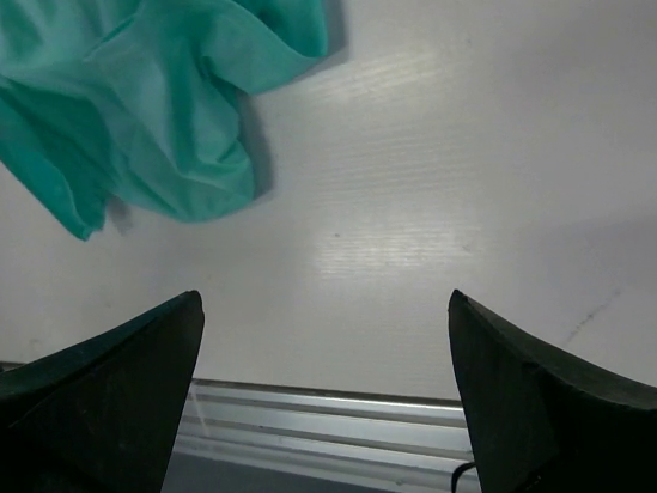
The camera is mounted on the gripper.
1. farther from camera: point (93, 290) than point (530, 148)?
Yep
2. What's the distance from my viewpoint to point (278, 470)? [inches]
About 18.6 in from the camera.
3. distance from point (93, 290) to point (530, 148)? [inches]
My estimate is 18.5 in.
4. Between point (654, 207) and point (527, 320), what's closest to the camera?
Looks like point (654, 207).
